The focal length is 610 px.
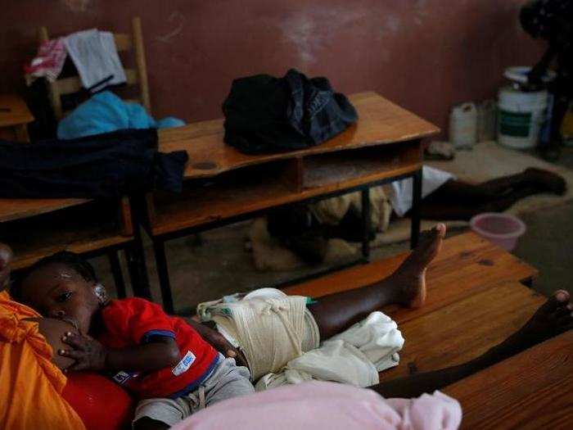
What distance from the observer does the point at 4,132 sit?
3150 millimetres

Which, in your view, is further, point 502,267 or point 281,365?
point 502,267

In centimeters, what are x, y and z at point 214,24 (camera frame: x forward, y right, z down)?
(393, -46, -122)

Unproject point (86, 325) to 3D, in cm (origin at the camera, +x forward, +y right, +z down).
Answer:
(160, -52, 29)

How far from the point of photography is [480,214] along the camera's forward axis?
3787 millimetres

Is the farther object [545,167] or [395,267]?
[545,167]

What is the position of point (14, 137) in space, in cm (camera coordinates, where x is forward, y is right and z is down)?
(317, -141, -40)

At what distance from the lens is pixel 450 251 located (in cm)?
256

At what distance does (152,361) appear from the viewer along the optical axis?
5.00 ft

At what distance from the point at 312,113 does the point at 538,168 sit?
2483 mm

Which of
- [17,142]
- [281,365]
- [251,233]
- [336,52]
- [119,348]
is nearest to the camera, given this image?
[119,348]

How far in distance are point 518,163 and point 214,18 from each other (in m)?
2.51

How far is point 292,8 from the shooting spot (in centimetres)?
411

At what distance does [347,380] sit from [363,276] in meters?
0.73

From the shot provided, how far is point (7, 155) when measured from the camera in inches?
89.4

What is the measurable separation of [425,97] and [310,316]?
10.8 feet

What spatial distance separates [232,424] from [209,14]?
348 cm

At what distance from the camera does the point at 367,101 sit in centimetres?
314

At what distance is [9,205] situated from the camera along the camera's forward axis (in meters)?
2.13

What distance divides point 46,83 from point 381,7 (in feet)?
7.80

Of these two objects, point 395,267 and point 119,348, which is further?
point 395,267

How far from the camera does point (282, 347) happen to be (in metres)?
1.91

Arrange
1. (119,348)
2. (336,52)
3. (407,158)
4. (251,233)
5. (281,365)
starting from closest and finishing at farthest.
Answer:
(119,348) → (281,365) → (407,158) → (251,233) → (336,52)
